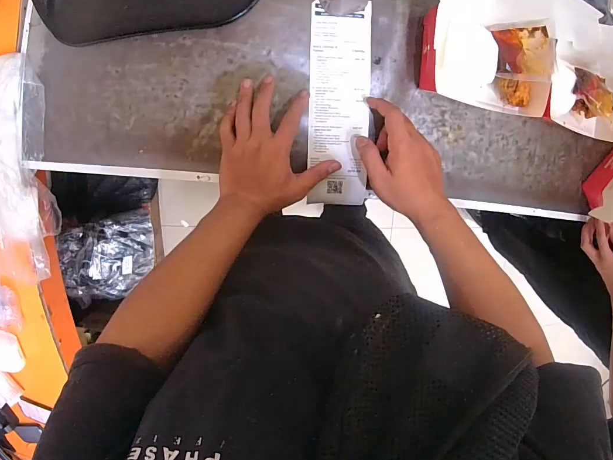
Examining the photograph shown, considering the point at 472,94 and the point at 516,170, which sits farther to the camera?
the point at 516,170

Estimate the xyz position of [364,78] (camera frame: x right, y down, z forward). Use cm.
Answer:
(7.6, -19.5, 43.6)

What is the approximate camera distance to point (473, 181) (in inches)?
19.51

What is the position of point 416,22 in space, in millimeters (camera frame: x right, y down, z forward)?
(150, -276, 411)

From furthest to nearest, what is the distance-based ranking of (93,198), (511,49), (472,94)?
(93,198) → (472,94) → (511,49)

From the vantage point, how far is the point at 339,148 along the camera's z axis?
1.531 ft

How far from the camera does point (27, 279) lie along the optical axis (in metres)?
0.47

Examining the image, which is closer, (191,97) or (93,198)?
(191,97)

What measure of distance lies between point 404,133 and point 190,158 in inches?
10.96

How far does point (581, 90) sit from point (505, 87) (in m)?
0.14

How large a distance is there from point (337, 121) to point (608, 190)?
0.47m

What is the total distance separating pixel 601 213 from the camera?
1.490 ft

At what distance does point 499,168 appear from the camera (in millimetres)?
490

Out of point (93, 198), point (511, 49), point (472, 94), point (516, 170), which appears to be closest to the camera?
point (511, 49)

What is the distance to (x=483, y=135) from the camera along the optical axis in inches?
18.54

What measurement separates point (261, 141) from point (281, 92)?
72mm

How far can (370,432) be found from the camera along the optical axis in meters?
0.18

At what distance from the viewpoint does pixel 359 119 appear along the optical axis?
0.45 meters

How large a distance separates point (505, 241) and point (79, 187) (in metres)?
1.54

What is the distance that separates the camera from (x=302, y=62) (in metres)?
0.42

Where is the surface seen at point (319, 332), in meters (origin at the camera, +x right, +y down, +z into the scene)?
(0.010, 0.080, 0.274)

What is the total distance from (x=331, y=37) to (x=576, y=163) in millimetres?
470
